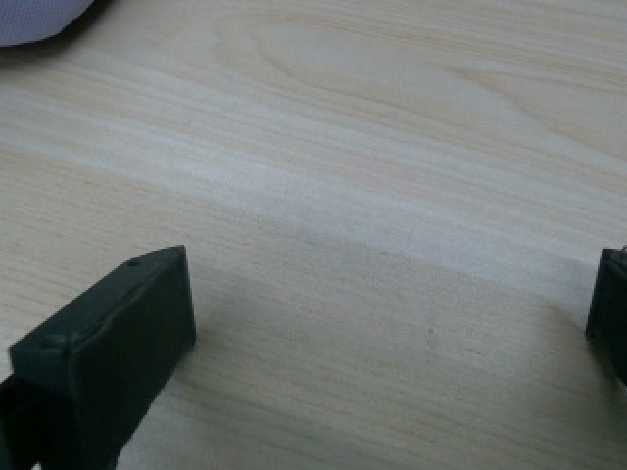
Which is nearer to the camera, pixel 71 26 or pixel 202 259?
pixel 202 259

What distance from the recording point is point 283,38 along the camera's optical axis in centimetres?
15.0

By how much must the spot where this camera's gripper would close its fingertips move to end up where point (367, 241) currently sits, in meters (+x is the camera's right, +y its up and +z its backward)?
(-0.005, 0.005, 0.000)

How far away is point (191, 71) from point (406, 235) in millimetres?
91

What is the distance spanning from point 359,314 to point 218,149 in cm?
6.5

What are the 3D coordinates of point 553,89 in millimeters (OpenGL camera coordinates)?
(78, 48, -131)

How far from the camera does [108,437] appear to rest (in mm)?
63

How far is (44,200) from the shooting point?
0.125m

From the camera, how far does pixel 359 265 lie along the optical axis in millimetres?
109

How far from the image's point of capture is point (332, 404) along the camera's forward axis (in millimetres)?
94

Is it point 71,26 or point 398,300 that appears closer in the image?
point 398,300

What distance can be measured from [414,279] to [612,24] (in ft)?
0.412

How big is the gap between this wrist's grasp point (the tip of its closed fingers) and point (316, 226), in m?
0.020

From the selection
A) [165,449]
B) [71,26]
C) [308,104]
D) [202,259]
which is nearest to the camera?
[165,449]

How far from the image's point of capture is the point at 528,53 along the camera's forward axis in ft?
0.456

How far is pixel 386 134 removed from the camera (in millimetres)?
127

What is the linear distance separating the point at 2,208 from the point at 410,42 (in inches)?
5.31

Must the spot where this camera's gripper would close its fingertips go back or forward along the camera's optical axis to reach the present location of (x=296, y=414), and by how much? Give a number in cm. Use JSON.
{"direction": "back", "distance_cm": 1.8}

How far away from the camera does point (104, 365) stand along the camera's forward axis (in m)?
0.062

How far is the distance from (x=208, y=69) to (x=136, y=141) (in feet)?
0.115

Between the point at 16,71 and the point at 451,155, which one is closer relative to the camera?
the point at 451,155

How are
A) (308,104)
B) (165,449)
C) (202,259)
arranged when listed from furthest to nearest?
1. (308,104)
2. (202,259)
3. (165,449)

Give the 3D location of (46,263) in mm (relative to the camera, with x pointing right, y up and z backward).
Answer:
(-69, -7, -116)

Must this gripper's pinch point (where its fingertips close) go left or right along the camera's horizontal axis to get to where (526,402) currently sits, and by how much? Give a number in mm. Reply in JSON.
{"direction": "right", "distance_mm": 28}

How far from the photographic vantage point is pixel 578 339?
95 millimetres

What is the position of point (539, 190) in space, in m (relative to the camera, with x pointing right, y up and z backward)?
(0.064, 0.012, -0.114)

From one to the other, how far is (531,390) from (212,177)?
99 mm
